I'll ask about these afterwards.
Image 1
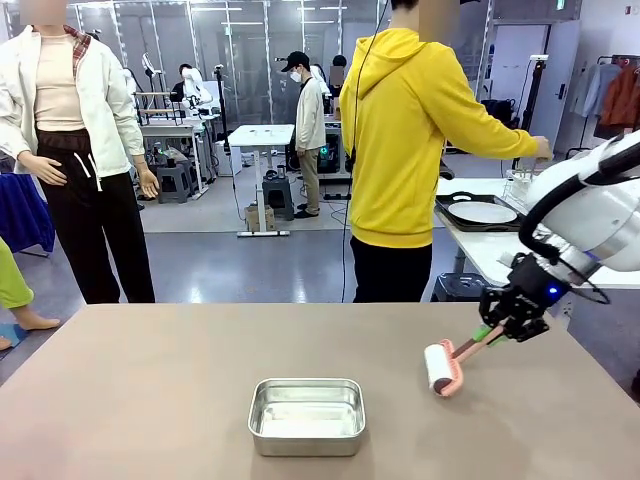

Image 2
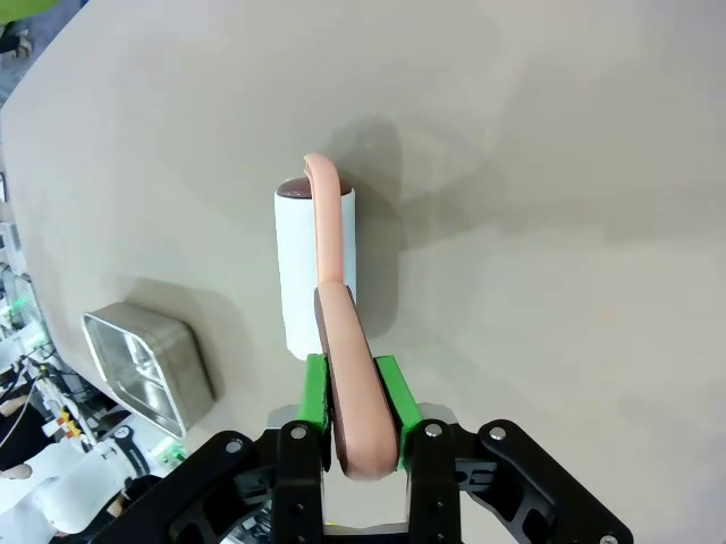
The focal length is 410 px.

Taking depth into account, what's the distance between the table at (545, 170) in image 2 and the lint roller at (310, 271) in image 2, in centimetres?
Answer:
13 cm
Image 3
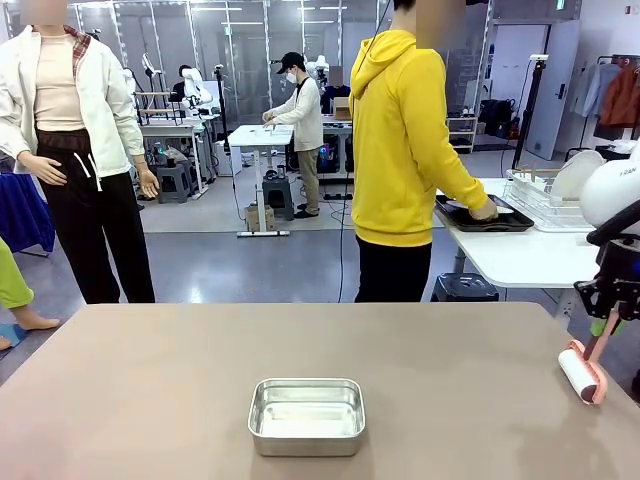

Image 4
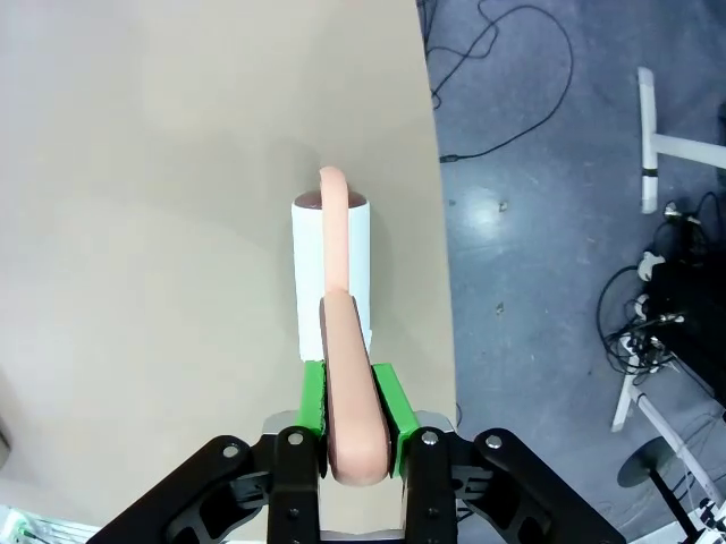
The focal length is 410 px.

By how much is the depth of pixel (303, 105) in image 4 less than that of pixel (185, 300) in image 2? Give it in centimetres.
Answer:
14 cm
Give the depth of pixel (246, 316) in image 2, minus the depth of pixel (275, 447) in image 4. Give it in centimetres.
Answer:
23 cm
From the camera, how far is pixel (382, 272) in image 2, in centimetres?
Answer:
25 cm
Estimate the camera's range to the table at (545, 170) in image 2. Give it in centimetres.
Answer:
18 cm
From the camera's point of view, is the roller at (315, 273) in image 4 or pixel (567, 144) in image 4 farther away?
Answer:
pixel (567, 144) in image 4
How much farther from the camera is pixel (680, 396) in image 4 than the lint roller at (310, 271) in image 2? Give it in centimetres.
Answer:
127 cm
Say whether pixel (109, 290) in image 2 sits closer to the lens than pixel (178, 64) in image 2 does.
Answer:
no
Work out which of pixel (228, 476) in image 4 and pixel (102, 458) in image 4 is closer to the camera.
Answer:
pixel (228, 476) in image 4
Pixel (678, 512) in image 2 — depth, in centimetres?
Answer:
20 cm
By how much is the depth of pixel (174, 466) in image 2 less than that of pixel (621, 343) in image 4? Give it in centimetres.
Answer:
52 cm
